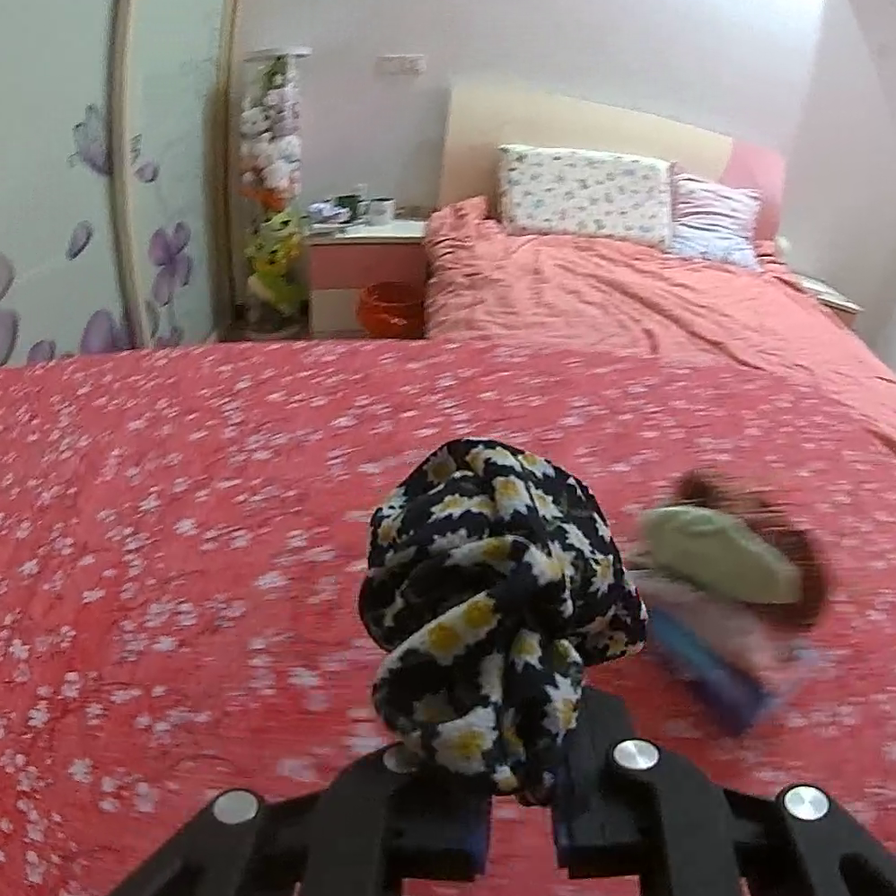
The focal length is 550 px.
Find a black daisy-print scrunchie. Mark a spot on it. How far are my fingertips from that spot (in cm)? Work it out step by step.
Where the fingertips would meet: pixel (520, 665), depth: about 13.1 cm
Black daisy-print scrunchie: pixel (497, 610), depth: about 8.2 cm
Ahead = object depth - fingertip depth = 8.2 - 13.1 = -4.9 cm
Right of the fingertips: about -0.3 cm
Down from the fingertips: about -2.1 cm
Distance = sqrt(ahead^2 + right^2 + down^2) = sqrt((-4.9)^2 + (-0.3)^2 + (-2.1)^2) = 5.3 cm
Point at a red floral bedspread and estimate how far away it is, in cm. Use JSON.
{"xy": [75, 562], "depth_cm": 21.0}
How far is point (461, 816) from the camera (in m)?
0.07
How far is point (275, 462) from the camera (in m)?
0.29
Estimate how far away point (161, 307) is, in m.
1.32
